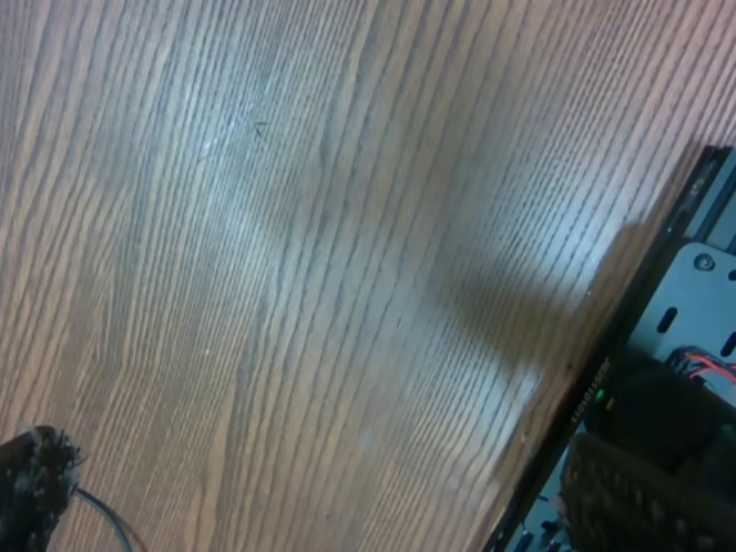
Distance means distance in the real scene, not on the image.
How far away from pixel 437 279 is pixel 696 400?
0.459ft

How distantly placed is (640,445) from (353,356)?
0.16 metres

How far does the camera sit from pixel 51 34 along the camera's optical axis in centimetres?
25.5

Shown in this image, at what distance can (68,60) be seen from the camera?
25.9cm

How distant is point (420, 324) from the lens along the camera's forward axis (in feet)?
1.03

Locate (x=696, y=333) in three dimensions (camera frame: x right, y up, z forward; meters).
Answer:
(0.182, -0.032, 0.293)

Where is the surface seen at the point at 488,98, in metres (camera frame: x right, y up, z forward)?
(0.066, 0.098, 0.280)

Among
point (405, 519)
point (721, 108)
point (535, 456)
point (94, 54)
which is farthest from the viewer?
point (405, 519)

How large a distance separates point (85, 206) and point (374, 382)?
208 mm

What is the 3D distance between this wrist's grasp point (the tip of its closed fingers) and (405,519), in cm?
29.2

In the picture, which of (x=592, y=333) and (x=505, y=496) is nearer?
(x=592, y=333)

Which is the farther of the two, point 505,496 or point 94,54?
point 505,496

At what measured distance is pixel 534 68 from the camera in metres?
0.28

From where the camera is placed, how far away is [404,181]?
0.947ft

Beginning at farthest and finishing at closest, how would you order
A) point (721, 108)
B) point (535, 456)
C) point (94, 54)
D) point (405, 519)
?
point (405, 519) > point (535, 456) > point (721, 108) > point (94, 54)

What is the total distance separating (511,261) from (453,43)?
0.13m

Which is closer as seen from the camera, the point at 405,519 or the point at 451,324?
the point at 451,324

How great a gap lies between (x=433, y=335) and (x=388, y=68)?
159mm

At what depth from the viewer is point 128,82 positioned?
0.865 ft

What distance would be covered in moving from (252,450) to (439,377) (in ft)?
0.44

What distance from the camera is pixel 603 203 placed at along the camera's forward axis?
29.9 cm

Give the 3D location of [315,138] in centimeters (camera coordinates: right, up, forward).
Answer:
(-3.0, 7.7, 27.9)

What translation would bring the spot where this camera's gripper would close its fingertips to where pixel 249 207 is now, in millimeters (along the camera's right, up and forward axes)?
(-61, 74, 192)

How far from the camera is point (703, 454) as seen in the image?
0.644 feet

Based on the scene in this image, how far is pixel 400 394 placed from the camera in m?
0.33

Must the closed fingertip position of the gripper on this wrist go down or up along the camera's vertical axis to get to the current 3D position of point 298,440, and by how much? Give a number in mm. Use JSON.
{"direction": "down", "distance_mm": 76}

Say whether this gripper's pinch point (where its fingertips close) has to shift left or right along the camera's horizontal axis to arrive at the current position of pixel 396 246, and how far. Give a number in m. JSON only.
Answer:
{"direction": "right", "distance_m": 0.025}
